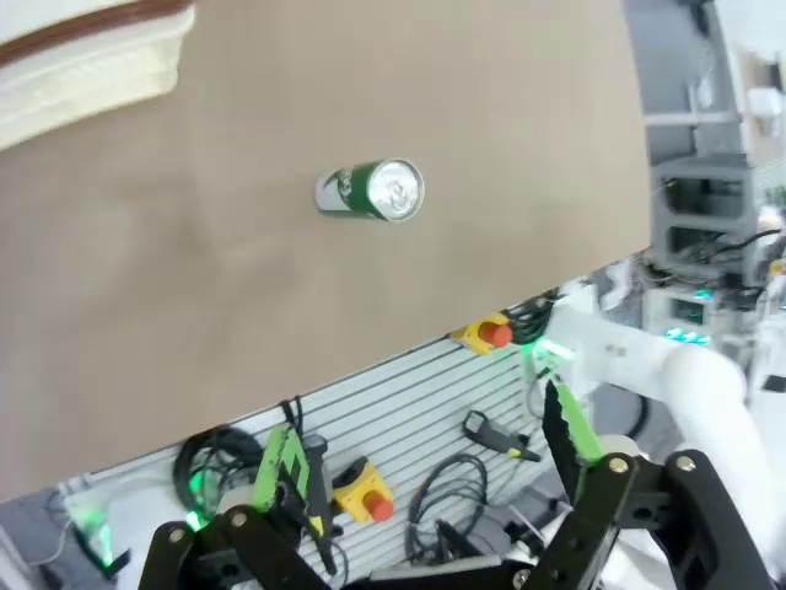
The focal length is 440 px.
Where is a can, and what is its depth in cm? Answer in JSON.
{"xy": [383, 189], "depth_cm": 34.7}
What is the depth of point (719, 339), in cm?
236.9
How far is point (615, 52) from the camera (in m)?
0.666
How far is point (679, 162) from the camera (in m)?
2.457
